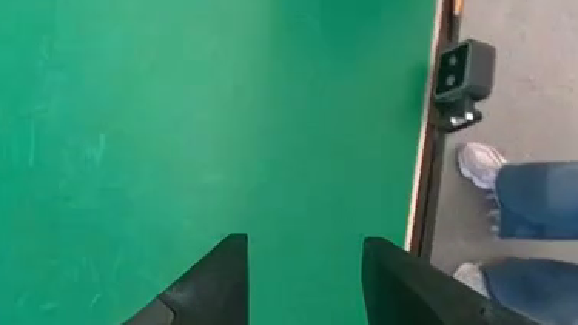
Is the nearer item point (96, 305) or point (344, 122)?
point (96, 305)

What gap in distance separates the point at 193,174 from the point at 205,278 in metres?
0.313

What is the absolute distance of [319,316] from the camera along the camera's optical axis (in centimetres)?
40.4

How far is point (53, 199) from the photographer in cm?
35.8

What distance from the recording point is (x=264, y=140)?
0.407m

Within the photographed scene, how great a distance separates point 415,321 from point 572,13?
1.564m

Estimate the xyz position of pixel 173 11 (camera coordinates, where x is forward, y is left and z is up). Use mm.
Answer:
(399, 94, 122)

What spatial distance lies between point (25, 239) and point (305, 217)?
21.3cm

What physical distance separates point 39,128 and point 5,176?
42mm

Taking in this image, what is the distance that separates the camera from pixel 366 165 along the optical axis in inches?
16.91

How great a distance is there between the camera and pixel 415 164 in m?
0.442

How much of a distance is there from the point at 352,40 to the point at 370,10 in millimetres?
35

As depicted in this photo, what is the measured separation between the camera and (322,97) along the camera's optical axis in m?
0.426

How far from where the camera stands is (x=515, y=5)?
133.7cm

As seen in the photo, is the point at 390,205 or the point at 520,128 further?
the point at 520,128

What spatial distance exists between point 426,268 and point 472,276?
1218mm

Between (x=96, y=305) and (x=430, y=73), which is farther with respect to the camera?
(x=430, y=73)

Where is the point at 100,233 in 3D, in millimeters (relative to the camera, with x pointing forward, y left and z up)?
(365, 141, -53)

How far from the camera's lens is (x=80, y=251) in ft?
1.178

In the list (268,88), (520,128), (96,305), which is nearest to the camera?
(96,305)

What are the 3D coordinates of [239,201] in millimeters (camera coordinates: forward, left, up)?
(396, 40, -31)

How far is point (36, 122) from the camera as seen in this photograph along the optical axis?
362 mm

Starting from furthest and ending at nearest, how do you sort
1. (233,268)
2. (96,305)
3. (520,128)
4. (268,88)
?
1. (520,128)
2. (268,88)
3. (96,305)
4. (233,268)
